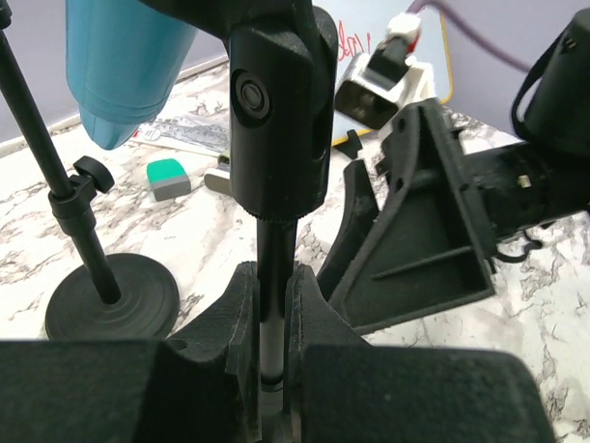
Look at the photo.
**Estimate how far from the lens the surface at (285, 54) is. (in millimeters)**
around 70 mm

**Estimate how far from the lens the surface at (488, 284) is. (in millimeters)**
around 171 mm

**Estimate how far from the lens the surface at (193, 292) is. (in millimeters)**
around 369 mm

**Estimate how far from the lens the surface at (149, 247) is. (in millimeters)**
around 400 mm

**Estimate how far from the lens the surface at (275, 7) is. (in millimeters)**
around 70 mm

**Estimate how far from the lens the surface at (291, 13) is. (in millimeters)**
around 70 mm

